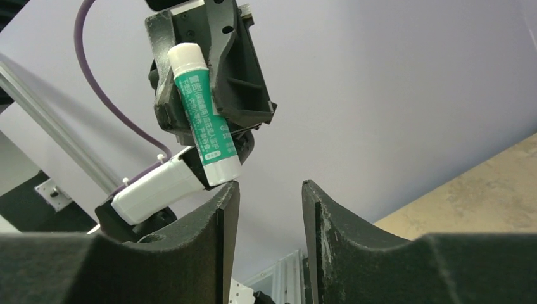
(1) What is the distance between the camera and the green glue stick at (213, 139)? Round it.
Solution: 14 centimetres
